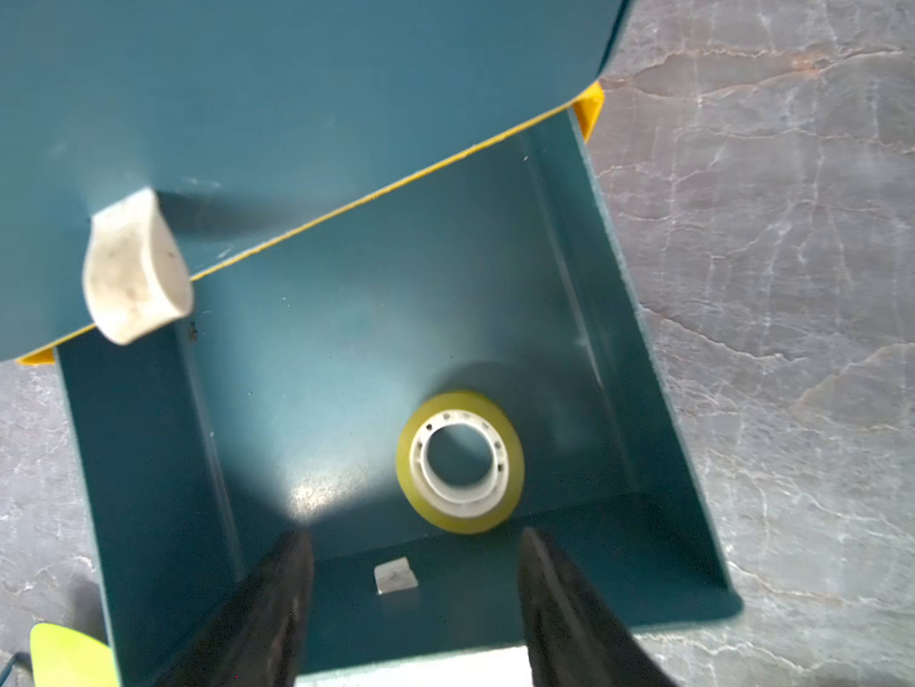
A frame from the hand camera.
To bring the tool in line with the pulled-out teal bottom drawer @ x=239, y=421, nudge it left.
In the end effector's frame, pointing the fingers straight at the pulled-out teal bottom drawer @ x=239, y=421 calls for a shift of 8.1 cm to the left and 3.5 cm down.
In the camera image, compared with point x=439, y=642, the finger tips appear higher.
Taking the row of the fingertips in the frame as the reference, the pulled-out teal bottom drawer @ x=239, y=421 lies above it.
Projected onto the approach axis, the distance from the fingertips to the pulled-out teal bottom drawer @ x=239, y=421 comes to 8.9 cm.
